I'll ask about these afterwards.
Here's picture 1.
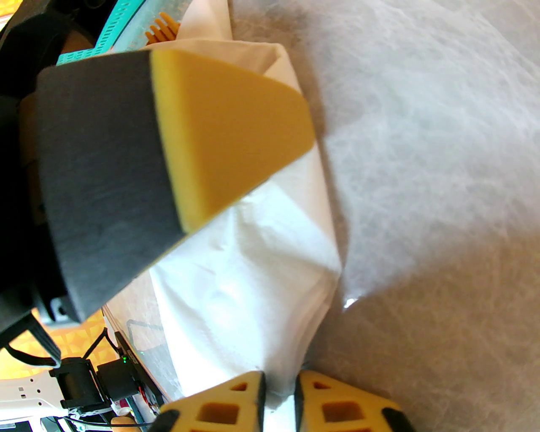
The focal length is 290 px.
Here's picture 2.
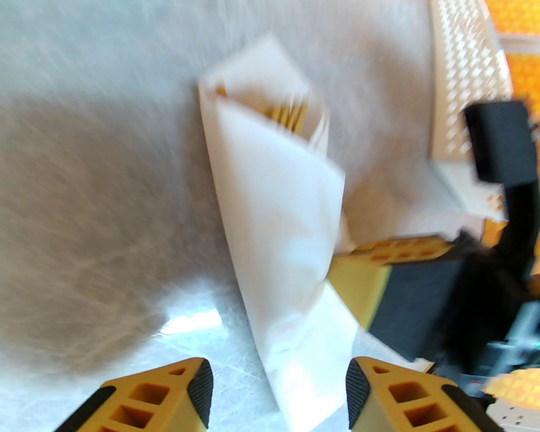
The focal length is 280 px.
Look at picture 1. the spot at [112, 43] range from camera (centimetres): 24.0
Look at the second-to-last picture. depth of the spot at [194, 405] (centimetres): 6.3
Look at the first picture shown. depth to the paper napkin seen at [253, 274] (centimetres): 8.4
